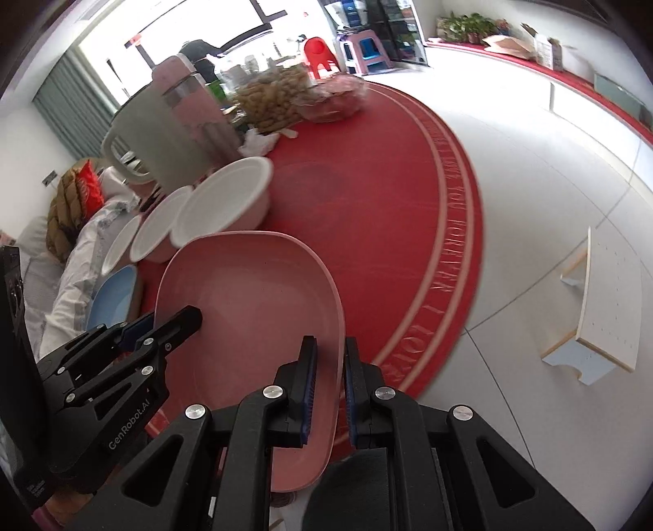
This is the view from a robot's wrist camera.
1. The spot at pixel (527, 236) closer than the spot at pixel (354, 360)? Return a boolean.
False
2. Find the distance between the spot at pixel (381, 226) and the spot at pixel (413, 136).
About 14.9 cm apart.
3. please estimate depth for the spot at pixel (212, 325)
Looks like 15.0 cm.
4. How far is the spot at pixel (298, 110) from me, looking through this camera?
About 33.2 cm from the camera.
5. Report the depth value at the spot at pixel (413, 136).
That's 25.2 cm.
